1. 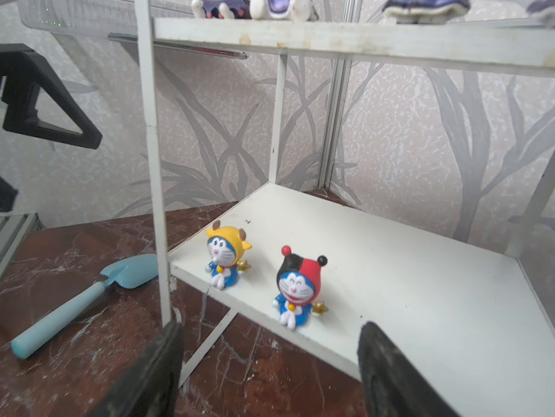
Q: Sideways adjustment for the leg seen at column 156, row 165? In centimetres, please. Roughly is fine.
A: left by 8
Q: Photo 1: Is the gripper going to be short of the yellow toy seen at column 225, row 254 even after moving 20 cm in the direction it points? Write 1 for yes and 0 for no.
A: 0
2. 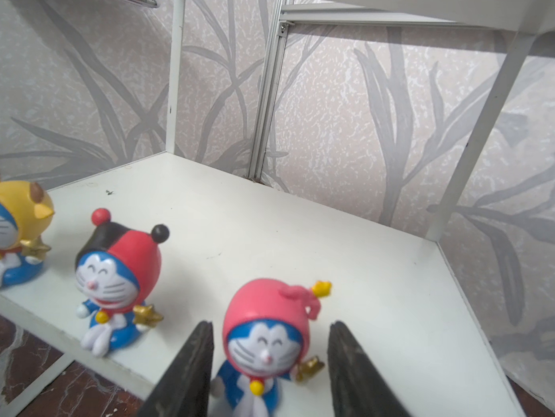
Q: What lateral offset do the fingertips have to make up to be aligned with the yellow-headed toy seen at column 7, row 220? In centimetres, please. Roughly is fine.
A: left by 11
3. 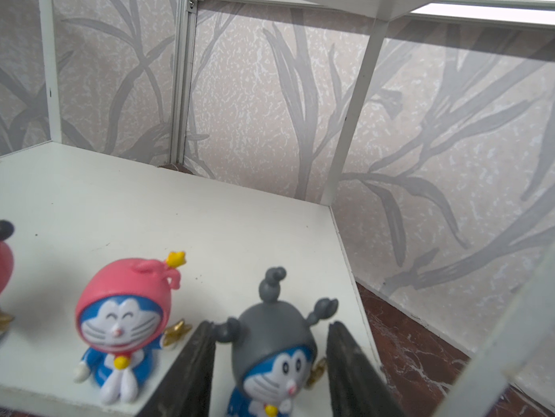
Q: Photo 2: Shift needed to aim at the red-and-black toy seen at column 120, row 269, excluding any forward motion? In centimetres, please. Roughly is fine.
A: left by 5, up by 2
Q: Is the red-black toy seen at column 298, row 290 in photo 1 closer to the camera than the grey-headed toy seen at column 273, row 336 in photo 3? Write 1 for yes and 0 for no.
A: 0
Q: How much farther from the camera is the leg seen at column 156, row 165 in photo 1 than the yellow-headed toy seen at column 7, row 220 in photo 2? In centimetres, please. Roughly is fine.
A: 9
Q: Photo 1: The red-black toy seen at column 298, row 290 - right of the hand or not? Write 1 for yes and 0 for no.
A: 1
